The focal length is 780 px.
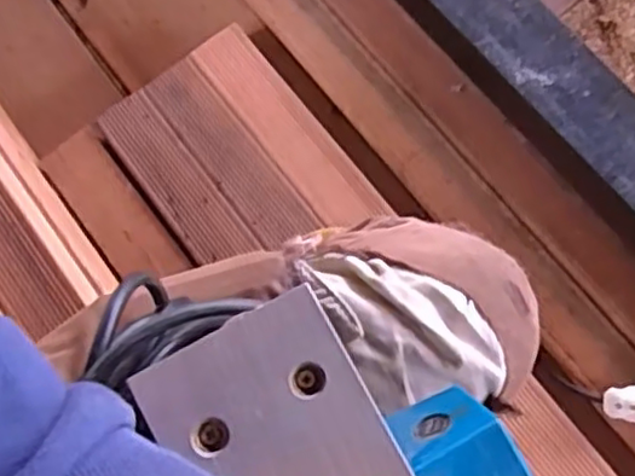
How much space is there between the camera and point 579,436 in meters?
0.811

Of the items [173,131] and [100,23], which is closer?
[173,131]

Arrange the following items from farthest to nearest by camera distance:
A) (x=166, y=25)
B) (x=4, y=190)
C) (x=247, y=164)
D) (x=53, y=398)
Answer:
(x=166, y=25)
(x=247, y=164)
(x=4, y=190)
(x=53, y=398)

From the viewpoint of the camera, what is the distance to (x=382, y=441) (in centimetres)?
29.2

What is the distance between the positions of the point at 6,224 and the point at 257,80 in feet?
1.047

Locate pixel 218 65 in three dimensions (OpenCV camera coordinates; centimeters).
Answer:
(-11.9, -20.8, 94.2)

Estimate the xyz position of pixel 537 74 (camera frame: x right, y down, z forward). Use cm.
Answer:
(24.8, -18.5, 85.6)

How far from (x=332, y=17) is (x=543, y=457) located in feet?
1.859

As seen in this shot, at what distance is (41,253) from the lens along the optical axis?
81.4 centimetres

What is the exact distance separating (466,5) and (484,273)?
0.533 metres

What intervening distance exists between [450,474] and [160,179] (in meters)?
0.691

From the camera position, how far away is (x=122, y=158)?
0.942 metres

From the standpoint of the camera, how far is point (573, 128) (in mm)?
834

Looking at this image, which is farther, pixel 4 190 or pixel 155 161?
pixel 155 161

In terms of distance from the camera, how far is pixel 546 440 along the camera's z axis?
795 millimetres

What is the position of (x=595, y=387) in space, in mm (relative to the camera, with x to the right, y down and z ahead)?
(293, 158, 810)

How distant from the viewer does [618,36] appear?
5.899 feet

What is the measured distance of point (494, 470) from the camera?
0.303 metres

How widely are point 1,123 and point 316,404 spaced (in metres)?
0.773

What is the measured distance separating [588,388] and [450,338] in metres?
0.471

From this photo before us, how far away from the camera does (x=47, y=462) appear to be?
0.778 ft

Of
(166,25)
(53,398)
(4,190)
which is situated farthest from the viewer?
(166,25)

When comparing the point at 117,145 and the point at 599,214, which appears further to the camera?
the point at 117,145
